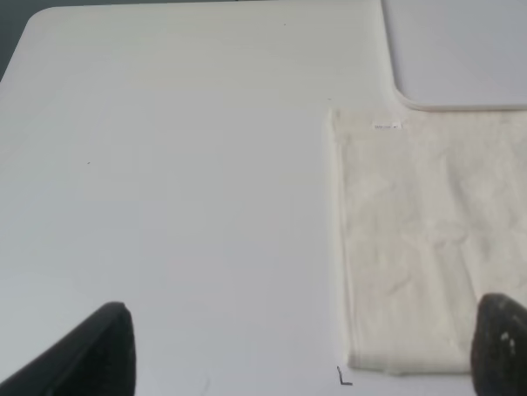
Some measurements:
<question>From the wrist camera, does the cream cloth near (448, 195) show up left or right of the gripper?
A) right
B) left</question>
<answer>A) right</answer>
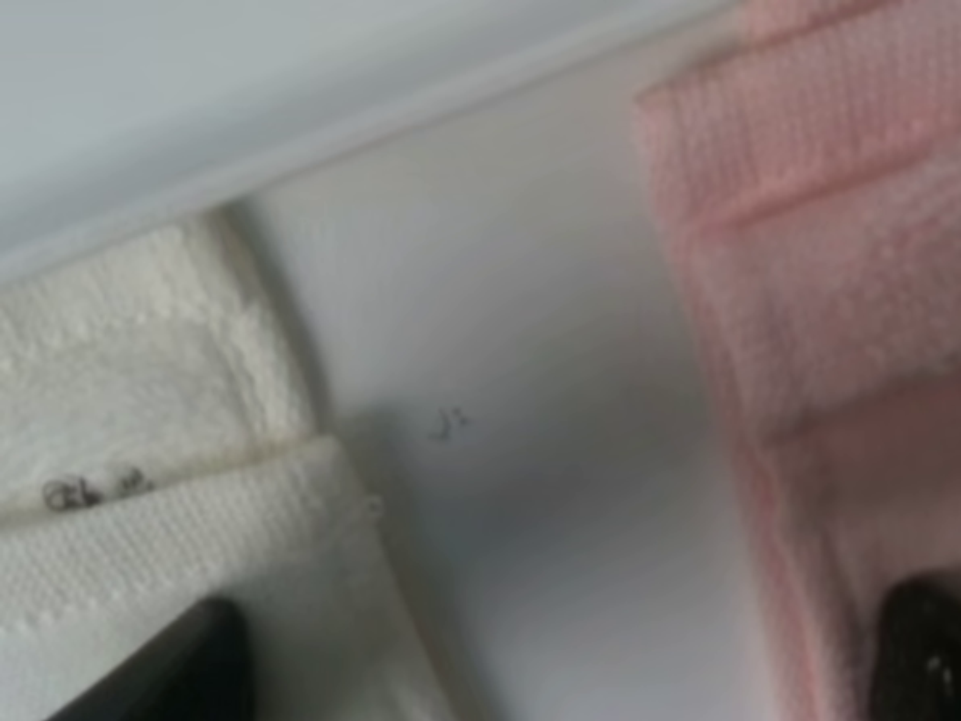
<question>From the wrist camera, does the square pink terry-cloth towel near (840, 168) show up left or right of the gripper?
A) left
B) right</question>
<answer>B) right</answer>
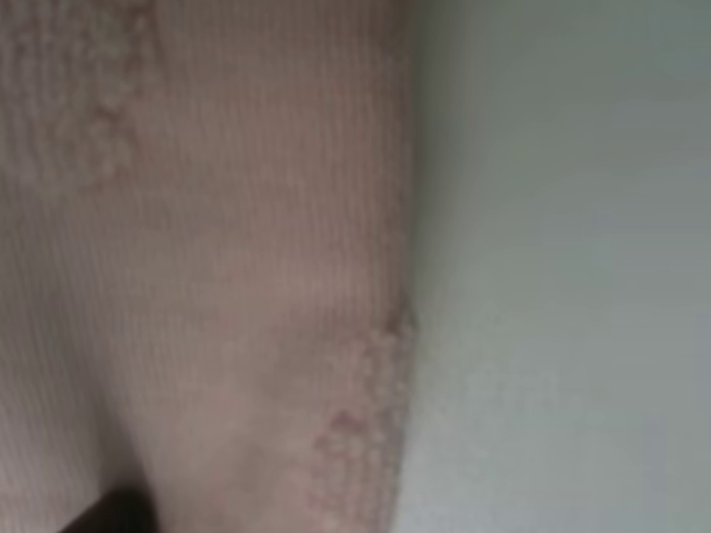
<question>From the wrist camera, does the square pink terry-cloth towel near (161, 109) show up left or right of the gripper?
A) right
B) left</question>
<answer>B) left</answer>
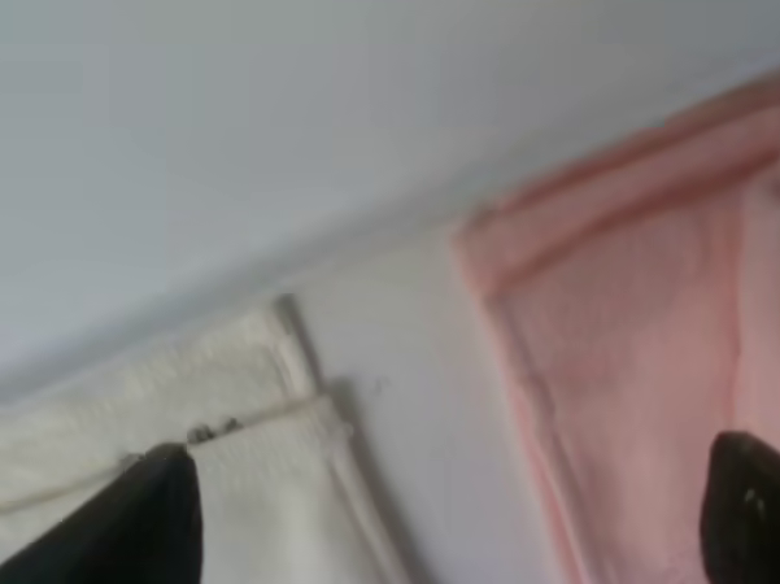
<question>From the wrist camera, does the square pink terry-cloth towel near (601, 271) show up left or right of the gripper?
A) right
B) left</question>
<answer>A) right</answer>
